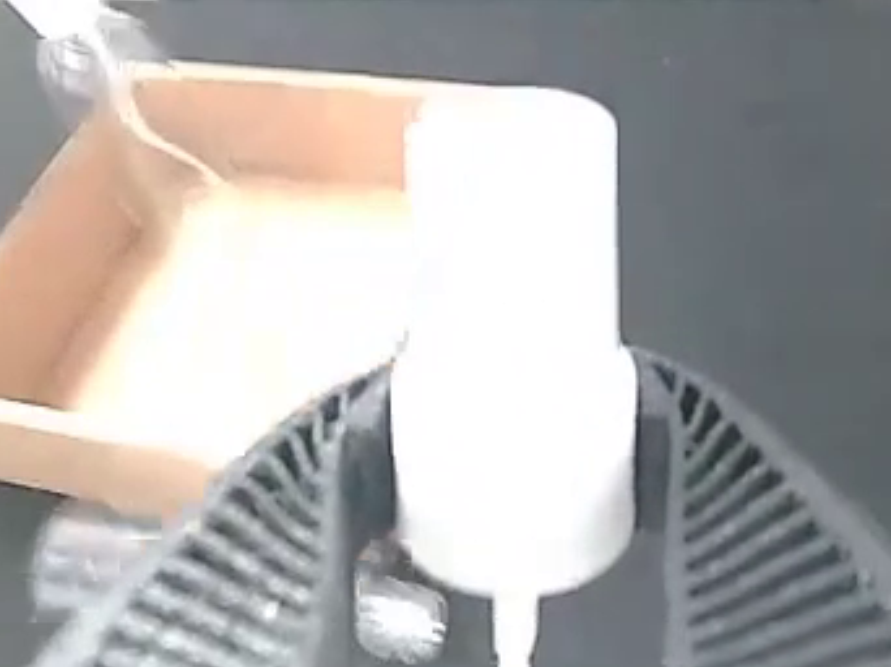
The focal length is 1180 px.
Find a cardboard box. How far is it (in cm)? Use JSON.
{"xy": [152, 311], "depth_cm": 40.3}
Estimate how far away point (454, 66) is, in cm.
45.9
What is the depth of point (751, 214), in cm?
38.8
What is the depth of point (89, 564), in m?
0.319
